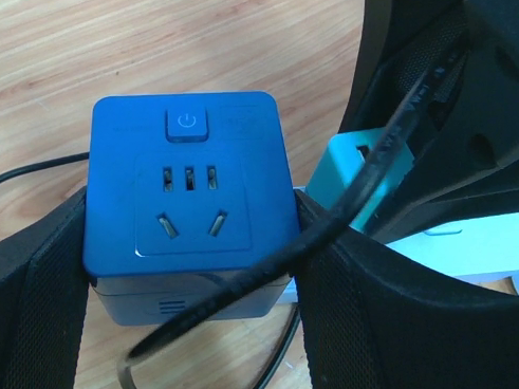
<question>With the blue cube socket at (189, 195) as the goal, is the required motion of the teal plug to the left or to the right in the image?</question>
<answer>left</answer>
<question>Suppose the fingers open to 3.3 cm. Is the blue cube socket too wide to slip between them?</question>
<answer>Yes</answer>
